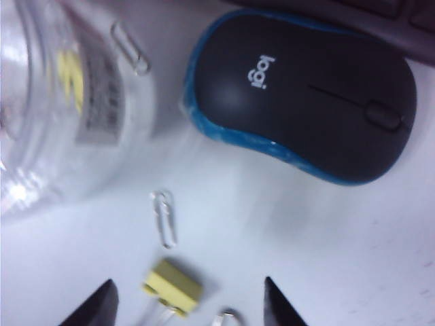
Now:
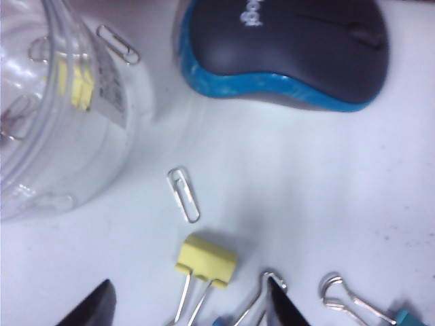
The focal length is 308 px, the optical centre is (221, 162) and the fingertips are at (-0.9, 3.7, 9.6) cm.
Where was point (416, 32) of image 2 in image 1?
out of view
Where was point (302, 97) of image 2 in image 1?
[296, 165]
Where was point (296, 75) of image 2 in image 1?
[292, 147]
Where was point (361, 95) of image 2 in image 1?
[361, 175]
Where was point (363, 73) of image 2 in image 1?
[369, 155]
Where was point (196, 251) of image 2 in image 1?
[163, 277]
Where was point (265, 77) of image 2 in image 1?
[260, 139]
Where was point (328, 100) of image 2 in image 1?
[322, 173]
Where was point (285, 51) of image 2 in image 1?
[286, 121]
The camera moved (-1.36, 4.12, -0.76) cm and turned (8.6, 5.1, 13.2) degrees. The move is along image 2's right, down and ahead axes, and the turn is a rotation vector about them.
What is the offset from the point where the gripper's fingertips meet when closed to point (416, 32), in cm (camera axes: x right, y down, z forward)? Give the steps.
Match in image 1: out of view, so can't triangulate
Estimated depth ≈ 15.7 cm
Right of the camera = (x − centre x) × depth ÷ focal length = (416 − 221) × 15.7 ÷ 308 = 9.9 cm
Down from the camera = (y − centre y) × depth ÷ focal length = (32 − 162) × 15.7 ÷ 308 = -6.6 cm
Offset = (right, down, depth) − fingertips = (9.9, -6.6, 15.7) − (-0.9, 3.7, 9.6) = (10.8, -10.3, 6.1) cm
Between the fingers? no
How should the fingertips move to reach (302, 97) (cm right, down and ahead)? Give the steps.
Match in image 1: (296, 165)
Lens distortion: small
With the camera's turn undone = (296, 165) rotated by (-8.6, -5.1, -13.2) degrees = (272, 197)
Shift in y = 197 − 97 = 100 px
Pixels from centre = 197 − 162 = 35 px
Depth = (focal length × move down − pixels from centre × move ahead) ÷ shift = (308 × 4.12 − 35 × (-0.76)) ÷ 100 = (1268.96 − (-26.6)) ÷ 100 = 1295.56 ÷ 100 = 13.0 cm
Right of the camera = (x − centre x) × depth ÷ focal length = (302 − 221) × 13.0 ÷ 308 = 3.4 cm
Down from the camera = (y − centre y) × depth ÷ focal length = (97 − 162) × 13.0 ÷ 308 = -2.7 cm
Offset = (right, down, depth) − fingertips = (3.4, -2.7, 13.0) − (-0.9, 3.7, 9.6) = (4.3, -6.4, 3.4) cm
Between the fingers? no
